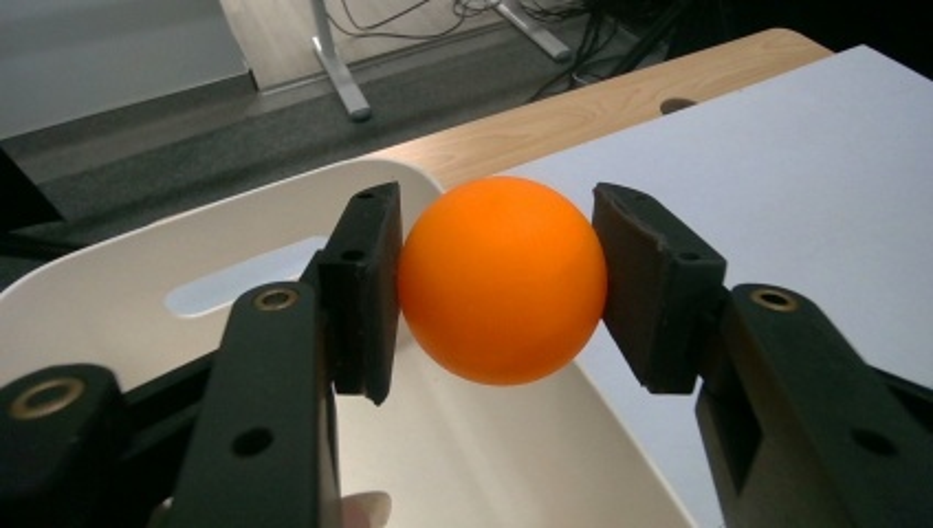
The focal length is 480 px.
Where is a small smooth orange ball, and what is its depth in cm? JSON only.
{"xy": [500, 260], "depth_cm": 9.6}
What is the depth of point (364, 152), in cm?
146.9
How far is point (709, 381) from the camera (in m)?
0.08
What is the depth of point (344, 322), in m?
0.09
